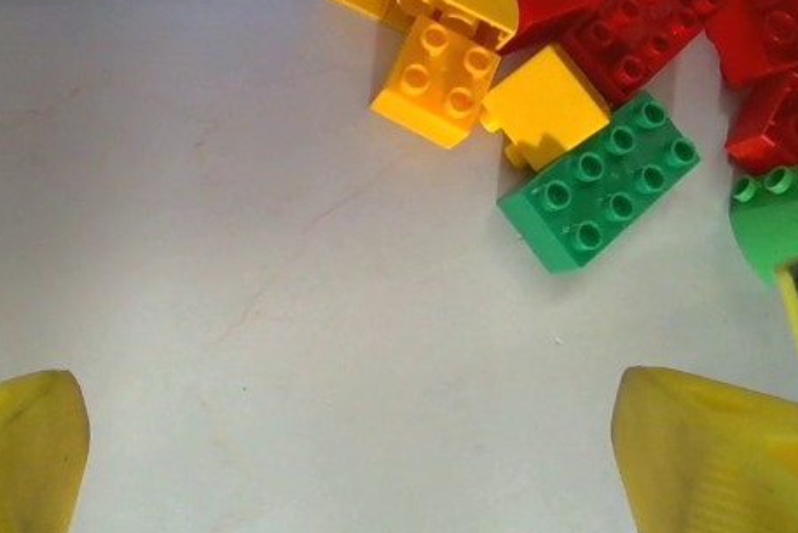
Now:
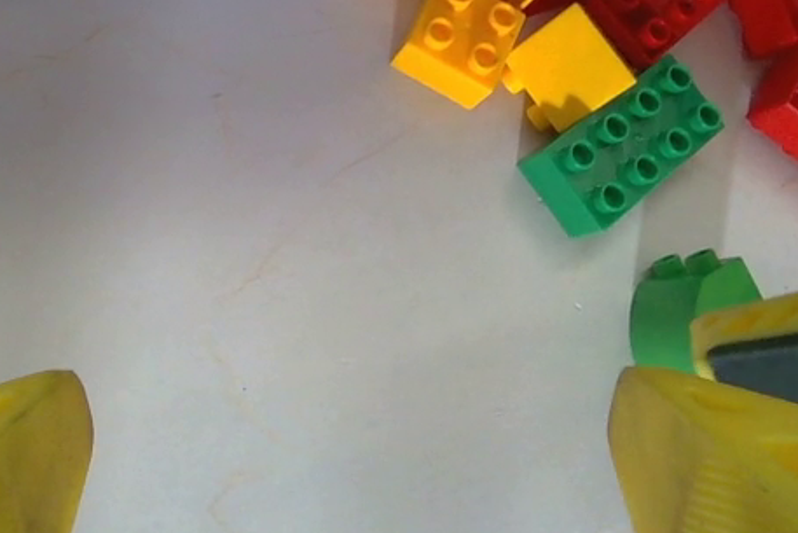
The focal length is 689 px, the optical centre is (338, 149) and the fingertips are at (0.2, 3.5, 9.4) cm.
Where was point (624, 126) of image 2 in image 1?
[599, 165]
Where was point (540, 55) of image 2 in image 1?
[516, 95]
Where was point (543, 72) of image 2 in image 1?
[519, 112]
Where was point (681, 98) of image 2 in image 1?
[656, 134]
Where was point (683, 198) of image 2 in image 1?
[661, 233]
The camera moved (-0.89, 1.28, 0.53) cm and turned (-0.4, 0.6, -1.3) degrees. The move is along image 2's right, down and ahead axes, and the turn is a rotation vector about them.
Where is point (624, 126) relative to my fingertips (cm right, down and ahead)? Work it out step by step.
Match in image 1: (599, 165)
Lens distortion: small
With the camera's turn undone = (599, 165) rotated by (0.4, -0.6, 1.3) degrees = (590, 166)
Parallax in y = 166 − 126 = 40 px
Pixels from centre = 166 − 149 = 17 px
Depth = (focal length × move down − pixels from centre × move ahead) / parallax = (689 × 1.28 − 17 × 0.53) / 40 = (881.92 − 9.01) / 40 = 872.91 / 40 = 21.8 cm
Right of the camera = (x − centre x) × depth / focal length = (624 − 338) × 21.8 / 689 = 9.0 cm
Down from the camera = (y − centre y) × depth / focal length = (126 − 149) × 21.8 / 689 = -0.7 cm
Offset = (right, down, depth) − fingertips = (9.0, -0.7, 21.8) − (0.2, 3.5, 9.4) = (8.8, -4.2, 12.4) cm
Between the fingers? no
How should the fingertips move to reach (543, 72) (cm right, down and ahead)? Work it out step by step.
Match in image 1: (519, 112)
Lens distortion: small
With the camera's turn undone = (519, 112) rotated by (0.4, -0.6, 1.3) degrees = (512, 111)
Parallax in y = 111 − 72 = 39 px
Pixels from centre = 111 − 149 = -38 px
Depth = (focal length × move down − pixels from centre × move ahead) / parallax = (689 × 1.28 − (-38) × 0.53) / 39 = (881.92 − (-20.14)) / 39 = 902.06 / 39 = 23.1 cm
Right of the camera = (x − centre x) × depth / focal length = (543 − 338) × 23.1 / 689 = 6.9 cm
Down from the camera = (y − centre y) × depth / focal length = (72 − 149) × 23.1 / 689 = -2.6 cm
Offset = (right, down, depth) − fingertips = (6.9, -2.6, 23.1) − (0.2, 3.5, 9.4) = (6.7, -6.1, 13.7) cm
Between the fingers? no
